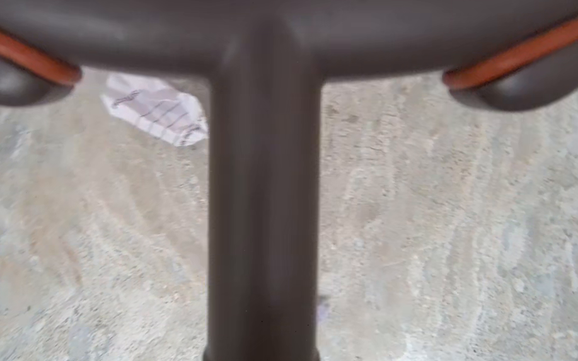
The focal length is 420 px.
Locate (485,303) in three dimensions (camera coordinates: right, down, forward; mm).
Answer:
(106, 63, 250)

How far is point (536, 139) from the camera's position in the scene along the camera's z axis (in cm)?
25.2

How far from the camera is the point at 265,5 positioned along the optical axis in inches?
2.62

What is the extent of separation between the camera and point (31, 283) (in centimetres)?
24.6

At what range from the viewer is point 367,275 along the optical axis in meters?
0.249

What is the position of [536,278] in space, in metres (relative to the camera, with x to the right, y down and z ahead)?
(0.134, 0.050, 0.250)

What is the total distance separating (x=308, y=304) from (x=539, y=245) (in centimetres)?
22.5

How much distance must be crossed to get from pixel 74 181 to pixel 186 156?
70 mm

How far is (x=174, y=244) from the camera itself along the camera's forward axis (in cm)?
24.7

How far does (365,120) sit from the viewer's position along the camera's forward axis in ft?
0.821

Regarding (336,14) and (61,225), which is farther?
(61,225)

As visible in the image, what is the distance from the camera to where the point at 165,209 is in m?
0.248

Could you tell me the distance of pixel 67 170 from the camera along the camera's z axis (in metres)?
0.247

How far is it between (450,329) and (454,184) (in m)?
0.075

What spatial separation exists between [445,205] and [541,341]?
84mm

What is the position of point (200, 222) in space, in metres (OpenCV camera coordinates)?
(-0.054, 0.023, 0.248)

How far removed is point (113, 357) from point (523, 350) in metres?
0.231

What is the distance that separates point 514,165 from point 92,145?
0.805ft

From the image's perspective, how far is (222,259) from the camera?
0.222 feet

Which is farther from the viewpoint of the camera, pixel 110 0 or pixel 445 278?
pixel 445 278
